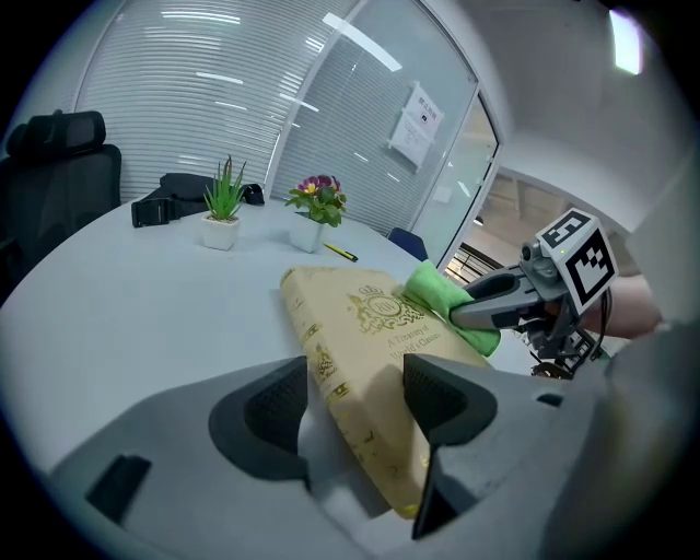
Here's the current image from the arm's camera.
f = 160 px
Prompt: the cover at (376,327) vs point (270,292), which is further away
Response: Point (270,292) is more distant.

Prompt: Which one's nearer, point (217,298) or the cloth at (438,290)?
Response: Point (217,298), it seems.

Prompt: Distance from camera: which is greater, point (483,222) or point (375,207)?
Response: Point (483,222) is the more distant one.

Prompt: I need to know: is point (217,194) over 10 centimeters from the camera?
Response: yep

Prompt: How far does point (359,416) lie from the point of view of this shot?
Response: The camera is 7.5 centimeters from point (359,416).

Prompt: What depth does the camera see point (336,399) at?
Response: Its depth is about 8.5 centimeters.

